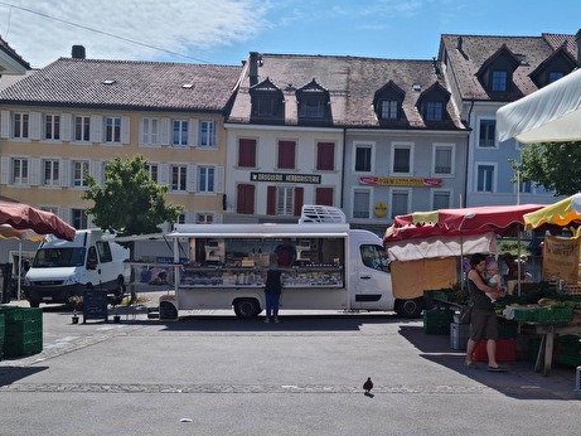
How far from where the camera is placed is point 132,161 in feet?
119

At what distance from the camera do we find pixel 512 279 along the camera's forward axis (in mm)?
15010

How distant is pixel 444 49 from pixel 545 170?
19899mm

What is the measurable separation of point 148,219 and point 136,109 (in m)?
11.8

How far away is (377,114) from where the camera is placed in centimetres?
4627

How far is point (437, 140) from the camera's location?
45.4m

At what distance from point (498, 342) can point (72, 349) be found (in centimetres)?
740

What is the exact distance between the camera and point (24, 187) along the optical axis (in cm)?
4531

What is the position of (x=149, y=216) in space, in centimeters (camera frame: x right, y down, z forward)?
(-638, -8, 3568)

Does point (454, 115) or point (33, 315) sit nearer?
point (33, 315)

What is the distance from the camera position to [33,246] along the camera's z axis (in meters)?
45.1

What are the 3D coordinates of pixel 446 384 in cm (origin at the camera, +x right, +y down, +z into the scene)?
(201, 215, 1003)

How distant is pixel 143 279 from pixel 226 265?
2.24 m

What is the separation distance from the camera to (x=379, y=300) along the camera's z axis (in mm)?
21450

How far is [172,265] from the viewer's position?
2048 centimetres

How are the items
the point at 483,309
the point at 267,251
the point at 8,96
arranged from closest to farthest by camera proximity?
the point at 483,309
the point at 267,251
the point at 8,96

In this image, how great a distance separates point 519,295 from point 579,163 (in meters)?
21.6

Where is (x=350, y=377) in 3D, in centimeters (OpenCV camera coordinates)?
(82, 217, 1064)

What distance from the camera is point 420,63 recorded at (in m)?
52.2

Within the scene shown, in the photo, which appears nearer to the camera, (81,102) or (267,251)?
(267,251)

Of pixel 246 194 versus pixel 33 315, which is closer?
pixel 33 315

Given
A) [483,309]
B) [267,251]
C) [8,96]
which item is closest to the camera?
[483,309]

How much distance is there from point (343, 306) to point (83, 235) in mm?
10801
